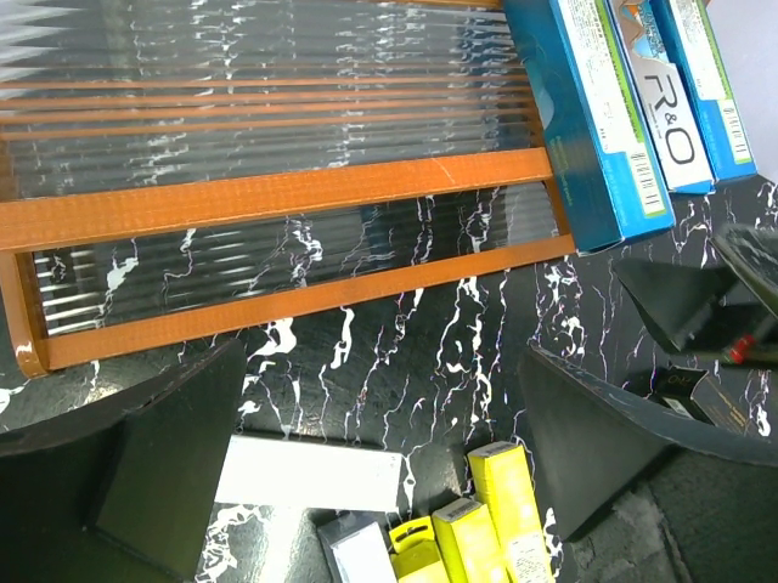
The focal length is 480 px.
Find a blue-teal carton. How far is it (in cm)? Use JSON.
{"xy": [601, 148], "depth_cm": 27.4}
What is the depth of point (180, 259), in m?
0.36
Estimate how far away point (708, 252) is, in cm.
60.5
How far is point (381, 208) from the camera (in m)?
0.43
